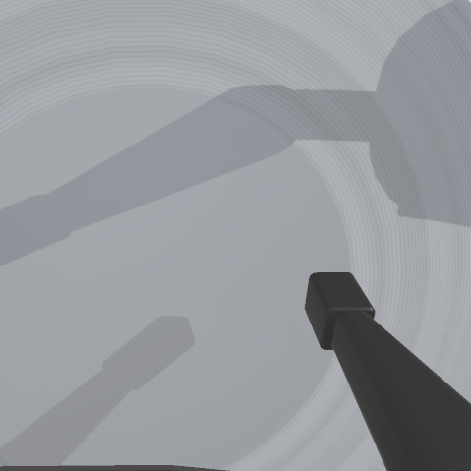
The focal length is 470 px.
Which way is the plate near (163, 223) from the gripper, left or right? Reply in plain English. The plate near (163, 223) is positioned to the gripper's right.
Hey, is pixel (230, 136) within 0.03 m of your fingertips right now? Nope.
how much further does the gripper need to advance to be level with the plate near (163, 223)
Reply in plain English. In the pointing direction, the distance still to close between the jaws and the plate near (163, 223) is 24 mm.
